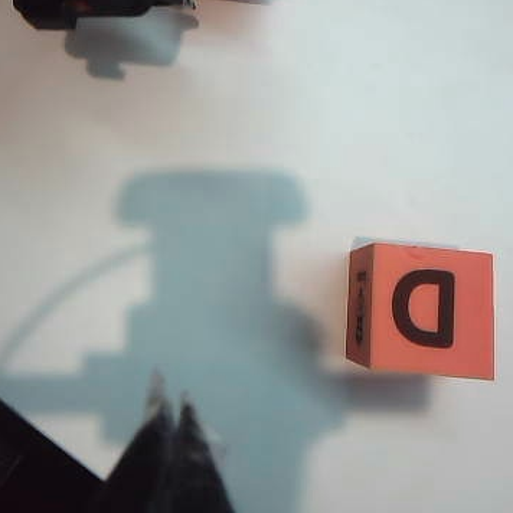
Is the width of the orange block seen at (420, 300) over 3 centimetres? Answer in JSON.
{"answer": true}

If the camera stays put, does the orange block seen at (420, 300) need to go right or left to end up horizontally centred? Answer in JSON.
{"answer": "left"}

